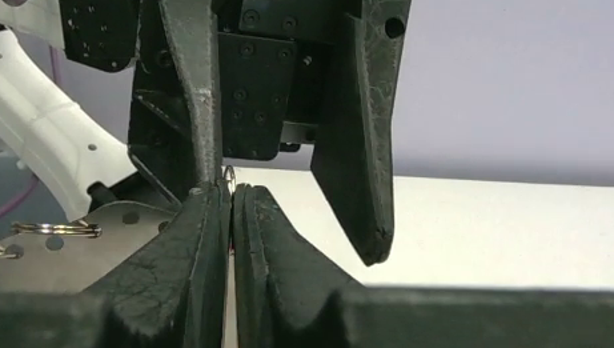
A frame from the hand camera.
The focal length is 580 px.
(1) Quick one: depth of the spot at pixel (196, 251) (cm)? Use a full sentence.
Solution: The range from the camera to the spot at pixel (196, 251) is 9.9 cm.
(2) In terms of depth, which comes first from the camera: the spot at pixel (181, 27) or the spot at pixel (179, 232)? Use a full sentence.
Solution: When the spot at pixel (181, 27) and the spot at pixel (179, 232) are compared by distance to the camera, the closer is the spot at pixel (179, 232).
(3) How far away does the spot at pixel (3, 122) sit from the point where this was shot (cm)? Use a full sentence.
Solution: The spot at pixel (3, 122) lies at roughly 43.7 cm from the camera.
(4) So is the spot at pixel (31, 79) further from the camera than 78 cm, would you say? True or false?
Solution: False
